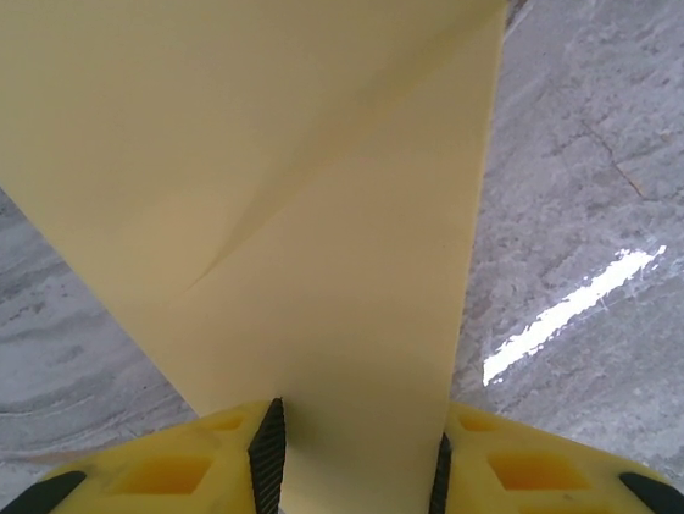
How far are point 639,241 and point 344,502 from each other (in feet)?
0.277

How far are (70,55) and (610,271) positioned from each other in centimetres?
12.1

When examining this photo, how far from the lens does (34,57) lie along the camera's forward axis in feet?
0.315

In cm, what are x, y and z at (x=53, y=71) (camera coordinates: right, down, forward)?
(-5.9, -3.8, 9.6)

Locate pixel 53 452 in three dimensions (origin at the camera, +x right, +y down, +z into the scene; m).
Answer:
(-0.065, 0.044, 0.108)

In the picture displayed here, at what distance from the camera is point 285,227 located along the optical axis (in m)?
0.100

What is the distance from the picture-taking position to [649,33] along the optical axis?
9.5 cm

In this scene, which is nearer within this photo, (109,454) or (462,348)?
(109,454)

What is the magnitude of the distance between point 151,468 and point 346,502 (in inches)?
1.98

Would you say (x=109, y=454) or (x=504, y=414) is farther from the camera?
(x=504, y=414)

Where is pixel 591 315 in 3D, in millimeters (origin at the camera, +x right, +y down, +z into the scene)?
(54, 13, 103)

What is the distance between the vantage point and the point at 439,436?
75 mm

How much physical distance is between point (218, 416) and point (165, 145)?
55 mm

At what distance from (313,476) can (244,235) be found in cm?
5.4

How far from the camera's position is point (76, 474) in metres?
0.063

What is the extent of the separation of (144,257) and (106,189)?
0.016m

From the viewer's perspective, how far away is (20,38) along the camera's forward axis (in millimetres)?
95

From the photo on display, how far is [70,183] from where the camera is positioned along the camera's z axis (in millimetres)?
100

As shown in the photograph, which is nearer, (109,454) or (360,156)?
(109,454)

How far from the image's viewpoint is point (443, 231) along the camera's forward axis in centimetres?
10.0

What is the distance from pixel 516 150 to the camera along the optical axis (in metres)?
0.098
